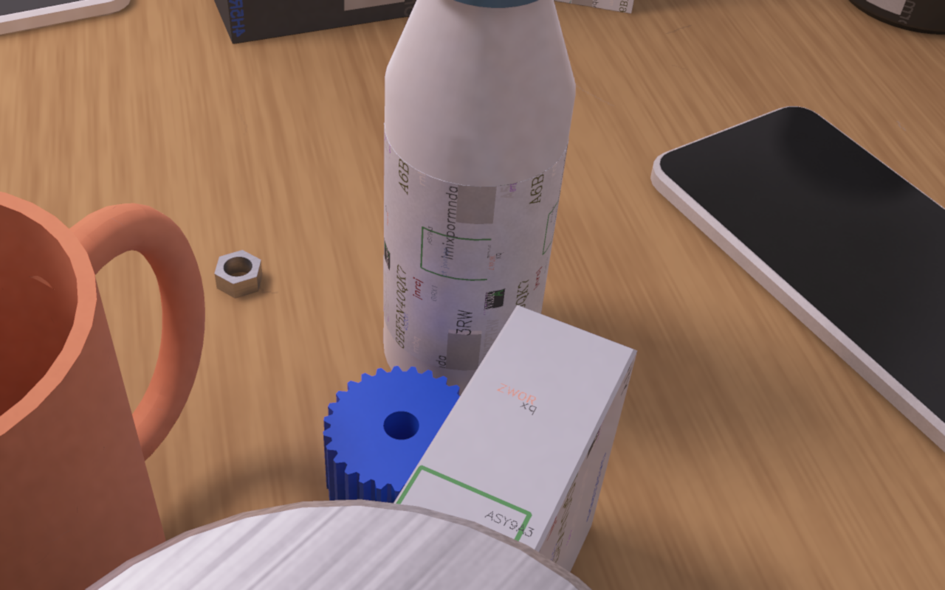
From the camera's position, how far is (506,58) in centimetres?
23.2

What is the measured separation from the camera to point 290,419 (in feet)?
0.986

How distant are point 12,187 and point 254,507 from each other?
15.5cm

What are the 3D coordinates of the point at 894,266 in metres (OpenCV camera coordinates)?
(0.136, -0.009, 0.347)

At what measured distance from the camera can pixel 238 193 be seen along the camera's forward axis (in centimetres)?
36.4

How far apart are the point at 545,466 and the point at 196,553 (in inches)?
4.55

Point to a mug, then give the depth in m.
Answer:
(81, 403), 0.178 m

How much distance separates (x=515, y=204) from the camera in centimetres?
25.6

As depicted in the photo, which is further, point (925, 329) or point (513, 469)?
point (925, 329)

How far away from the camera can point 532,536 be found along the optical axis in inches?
7.77

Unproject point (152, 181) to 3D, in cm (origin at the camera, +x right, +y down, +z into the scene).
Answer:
(-10.8, -3.9, 36.6)

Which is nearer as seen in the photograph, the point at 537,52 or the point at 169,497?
the point at 537,52

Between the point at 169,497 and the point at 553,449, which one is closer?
the point at 553,449

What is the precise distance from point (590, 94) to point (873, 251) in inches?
4.89

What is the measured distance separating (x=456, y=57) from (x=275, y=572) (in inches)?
6.09

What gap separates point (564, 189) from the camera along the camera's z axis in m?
0.377

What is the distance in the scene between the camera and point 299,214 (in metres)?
0.359

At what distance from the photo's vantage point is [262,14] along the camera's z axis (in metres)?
0.420
